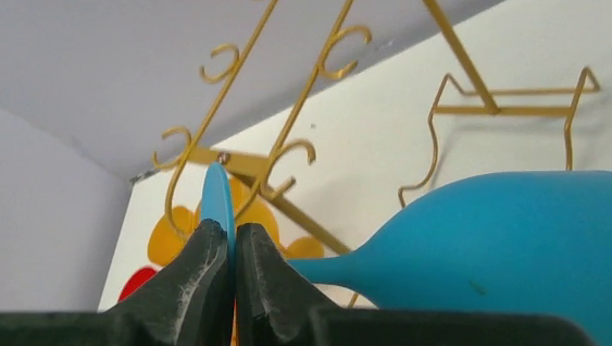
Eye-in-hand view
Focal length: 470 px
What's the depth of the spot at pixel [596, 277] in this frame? 16.7cm
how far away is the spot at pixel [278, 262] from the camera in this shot 10.1cm
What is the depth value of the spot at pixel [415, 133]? 65.2cm
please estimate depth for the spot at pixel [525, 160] 54.1cm
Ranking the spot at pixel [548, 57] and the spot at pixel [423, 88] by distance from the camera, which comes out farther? the spot at pixel [423, 88]
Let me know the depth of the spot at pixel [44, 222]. 93.7cm
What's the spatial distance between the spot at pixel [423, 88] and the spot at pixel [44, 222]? 79.7cm
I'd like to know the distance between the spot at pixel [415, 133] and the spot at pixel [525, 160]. 14.8cm
